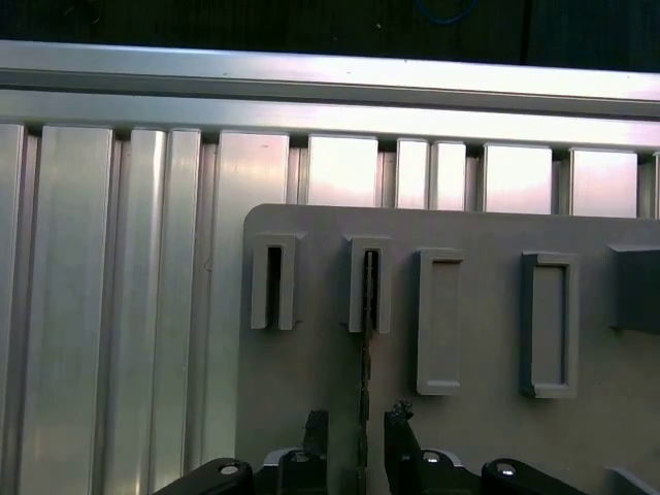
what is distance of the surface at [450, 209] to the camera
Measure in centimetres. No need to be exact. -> 18 centimetres, roughly.
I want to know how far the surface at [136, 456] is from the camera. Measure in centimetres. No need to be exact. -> Looks like 18 centimetres.
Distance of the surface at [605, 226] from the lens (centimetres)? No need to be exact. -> I'd estimate 18 centimetres.
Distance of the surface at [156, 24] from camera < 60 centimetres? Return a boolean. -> False
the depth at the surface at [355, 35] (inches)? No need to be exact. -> Looks like 40 inches.
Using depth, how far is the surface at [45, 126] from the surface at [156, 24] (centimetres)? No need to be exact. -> I get 102 centimetres.
